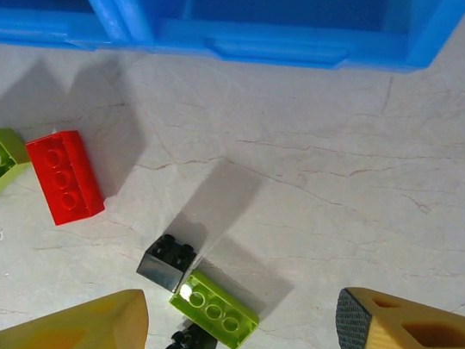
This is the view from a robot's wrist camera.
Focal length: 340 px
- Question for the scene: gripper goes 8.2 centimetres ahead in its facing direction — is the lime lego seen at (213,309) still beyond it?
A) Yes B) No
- A)
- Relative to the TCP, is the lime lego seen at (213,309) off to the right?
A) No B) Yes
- A)
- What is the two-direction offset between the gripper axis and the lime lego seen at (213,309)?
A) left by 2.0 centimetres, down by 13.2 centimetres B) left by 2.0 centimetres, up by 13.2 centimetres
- A)
